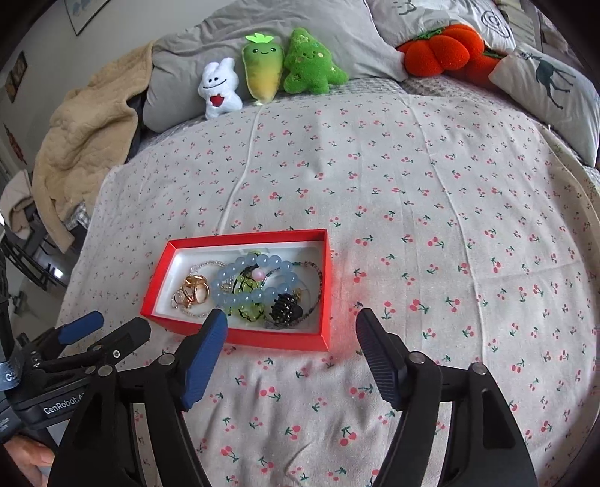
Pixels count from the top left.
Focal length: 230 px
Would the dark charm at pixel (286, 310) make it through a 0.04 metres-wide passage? Yep.
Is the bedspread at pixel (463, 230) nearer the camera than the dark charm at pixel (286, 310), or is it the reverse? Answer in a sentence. Looking at the bedspread at pixel (463, 230) and the dark charm at pixel (286, 310), what sits nearer the lens is the dark charm.
